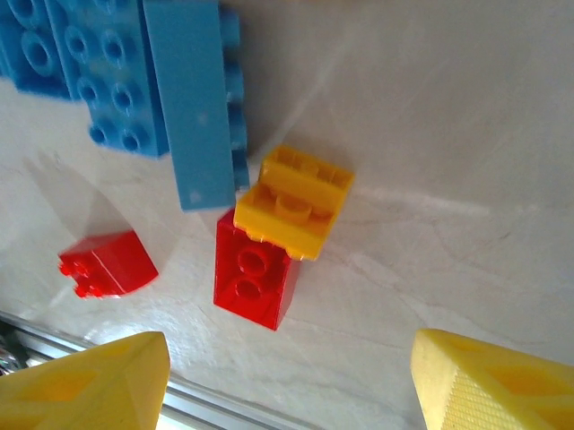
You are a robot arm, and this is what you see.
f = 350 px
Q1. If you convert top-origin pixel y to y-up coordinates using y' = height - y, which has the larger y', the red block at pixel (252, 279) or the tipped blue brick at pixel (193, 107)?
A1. The tipped blue brick

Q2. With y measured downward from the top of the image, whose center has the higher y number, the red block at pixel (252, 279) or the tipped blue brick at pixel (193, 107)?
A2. The red block

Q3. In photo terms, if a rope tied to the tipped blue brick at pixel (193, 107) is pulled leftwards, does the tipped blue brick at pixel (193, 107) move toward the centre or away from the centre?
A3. Away from the centre

